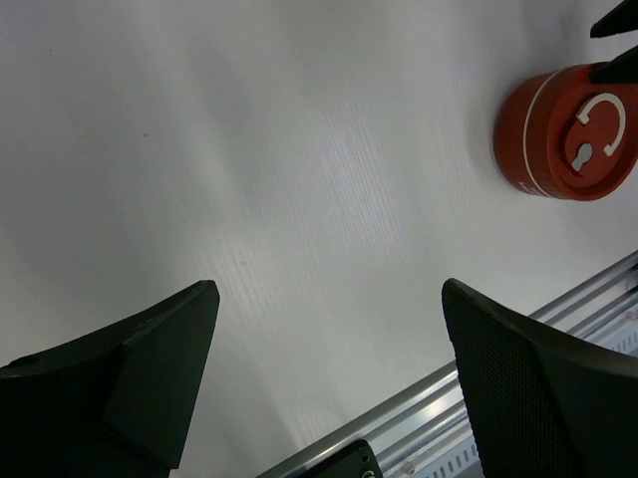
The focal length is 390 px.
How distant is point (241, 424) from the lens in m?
0.33

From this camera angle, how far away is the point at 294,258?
31.7 centimetres

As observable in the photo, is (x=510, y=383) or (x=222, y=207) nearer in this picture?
(x=510, y=383)

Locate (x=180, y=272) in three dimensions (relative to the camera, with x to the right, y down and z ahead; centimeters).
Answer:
(-10.5, 2.4, 28.7)

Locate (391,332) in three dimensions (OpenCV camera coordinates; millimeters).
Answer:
(63, 87, 367)

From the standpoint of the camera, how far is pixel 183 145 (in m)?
0.27

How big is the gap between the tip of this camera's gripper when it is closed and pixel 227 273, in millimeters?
168

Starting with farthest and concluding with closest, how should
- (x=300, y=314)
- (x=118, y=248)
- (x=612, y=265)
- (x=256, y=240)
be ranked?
(x=612, y=265)
(x=300, y=314)
(x=256, y=240)
(x=118, y=248)

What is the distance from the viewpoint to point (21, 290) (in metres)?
0.25

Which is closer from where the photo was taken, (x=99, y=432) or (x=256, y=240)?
(x=99, y=432)

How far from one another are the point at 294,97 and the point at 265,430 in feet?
0.92

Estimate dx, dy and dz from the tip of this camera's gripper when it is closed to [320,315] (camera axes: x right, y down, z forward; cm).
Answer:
(-0.4, 4.6, 18.7)

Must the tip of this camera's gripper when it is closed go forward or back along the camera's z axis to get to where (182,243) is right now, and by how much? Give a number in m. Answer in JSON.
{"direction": "forward", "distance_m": 0.134}

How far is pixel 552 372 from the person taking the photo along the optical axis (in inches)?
2.96

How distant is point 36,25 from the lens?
0.23 meters

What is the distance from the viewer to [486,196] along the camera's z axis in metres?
0.38

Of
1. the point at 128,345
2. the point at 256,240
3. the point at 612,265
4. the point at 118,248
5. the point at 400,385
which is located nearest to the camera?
the point at 128,345

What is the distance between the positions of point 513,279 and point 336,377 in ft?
0.71

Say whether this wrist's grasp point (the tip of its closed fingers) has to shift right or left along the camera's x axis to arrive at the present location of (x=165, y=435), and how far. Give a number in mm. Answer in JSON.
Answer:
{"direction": "left", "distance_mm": 44}

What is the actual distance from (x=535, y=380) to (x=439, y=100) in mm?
302

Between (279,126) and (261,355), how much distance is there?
0.604ft

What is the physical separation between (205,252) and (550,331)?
243 mm

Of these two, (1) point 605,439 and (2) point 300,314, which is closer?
(1) point 605,439

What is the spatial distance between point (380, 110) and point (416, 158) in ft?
0.18

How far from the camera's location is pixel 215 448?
12.78 inches

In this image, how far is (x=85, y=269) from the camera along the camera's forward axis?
26.3 centimetres

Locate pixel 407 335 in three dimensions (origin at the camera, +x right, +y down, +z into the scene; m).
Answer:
(0.080, 0.092, 0.374)
